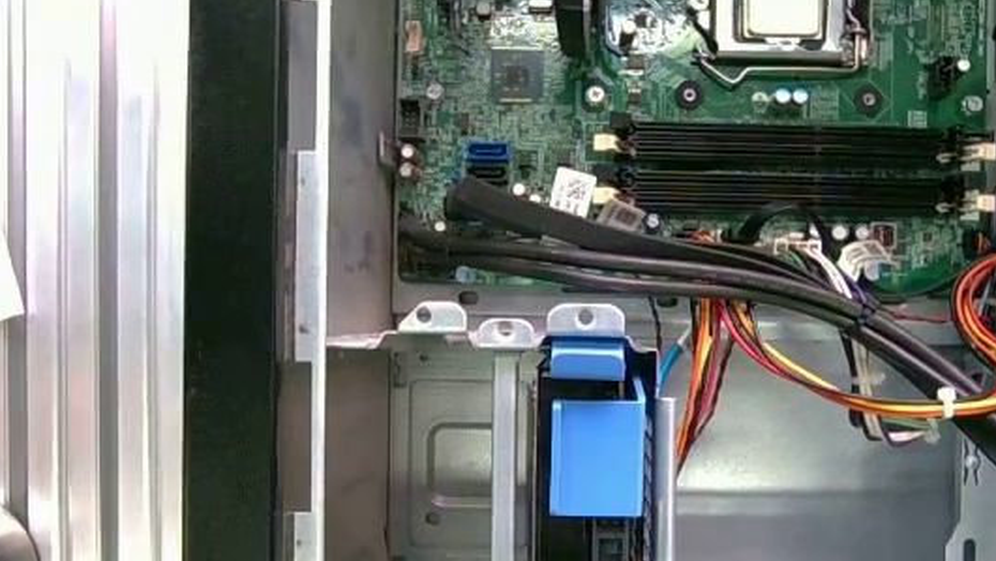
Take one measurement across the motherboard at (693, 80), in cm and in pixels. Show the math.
True size ≈ 24.5 cm
Edge pixels: (400, 80), (985, 80)
Size in pixels = 985 − 400 = 585 px
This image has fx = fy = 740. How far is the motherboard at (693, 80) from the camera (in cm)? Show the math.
Depth = focal length × true size ÷ size in pixels = 740 × 24.5 ÷ 585 = 31.0 cm
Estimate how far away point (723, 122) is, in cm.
30.4
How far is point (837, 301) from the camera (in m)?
0.25
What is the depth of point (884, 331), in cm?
24.5
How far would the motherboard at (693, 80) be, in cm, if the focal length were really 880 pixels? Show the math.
Depth = focal length × true size ÷ size in pixels = 880 × 24.5 ÷ 585 = 36.9 cm
